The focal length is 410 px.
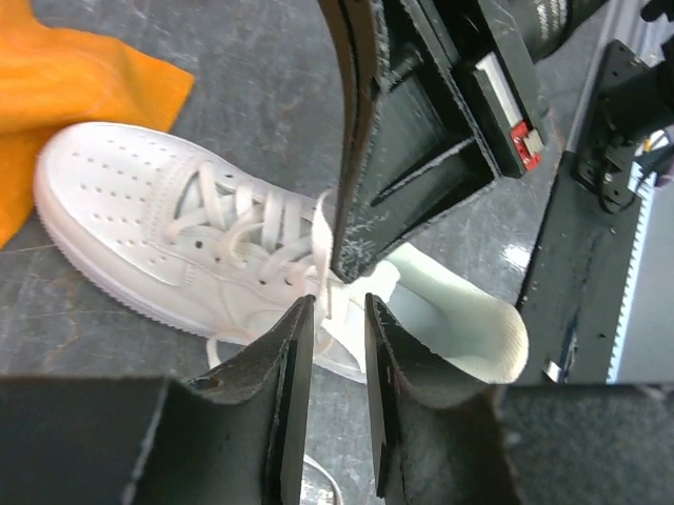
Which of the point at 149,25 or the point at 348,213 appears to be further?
the point at 149,25

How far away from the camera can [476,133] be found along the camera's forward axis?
0.162 m

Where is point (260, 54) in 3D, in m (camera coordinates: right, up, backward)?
(-0.064, 0.154, -0.317)

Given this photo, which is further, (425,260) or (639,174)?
(639,174)

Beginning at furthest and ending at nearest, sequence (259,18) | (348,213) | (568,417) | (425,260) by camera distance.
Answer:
(259,18), (425,260), (348,213), (568,417)

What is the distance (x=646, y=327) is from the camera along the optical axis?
1.375 feet

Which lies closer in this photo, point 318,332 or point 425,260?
point 318,332

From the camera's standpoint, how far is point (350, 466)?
287 mm

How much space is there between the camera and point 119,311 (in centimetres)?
25.2

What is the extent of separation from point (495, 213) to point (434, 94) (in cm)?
23.8

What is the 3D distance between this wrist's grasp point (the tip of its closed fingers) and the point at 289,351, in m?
0.055

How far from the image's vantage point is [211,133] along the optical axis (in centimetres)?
29.2

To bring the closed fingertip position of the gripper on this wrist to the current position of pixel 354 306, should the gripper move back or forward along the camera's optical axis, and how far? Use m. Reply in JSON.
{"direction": "forward", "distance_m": 0.041}

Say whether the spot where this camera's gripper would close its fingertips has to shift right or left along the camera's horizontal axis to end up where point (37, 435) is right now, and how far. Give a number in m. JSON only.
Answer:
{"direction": "left", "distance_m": 0.021}

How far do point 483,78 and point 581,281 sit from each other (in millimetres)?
322

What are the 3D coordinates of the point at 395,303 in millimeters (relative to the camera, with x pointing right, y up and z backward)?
(36, -34, -282)

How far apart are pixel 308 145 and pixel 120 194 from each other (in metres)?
0.148

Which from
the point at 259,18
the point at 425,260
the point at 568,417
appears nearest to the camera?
the point at 568,417

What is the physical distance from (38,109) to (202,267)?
0.113 m

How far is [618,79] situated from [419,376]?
532 millimetres

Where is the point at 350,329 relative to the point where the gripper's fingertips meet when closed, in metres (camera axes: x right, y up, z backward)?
(0.005, -0.017, -0.044)

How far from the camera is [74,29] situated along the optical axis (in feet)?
0.885

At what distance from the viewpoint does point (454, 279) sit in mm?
240

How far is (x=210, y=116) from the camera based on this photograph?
0.294 m

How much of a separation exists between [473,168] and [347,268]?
0.230 feet

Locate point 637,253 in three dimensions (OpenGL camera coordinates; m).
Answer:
(0.312, 0.001, -0.433)

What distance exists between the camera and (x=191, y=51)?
29.7 centimetres
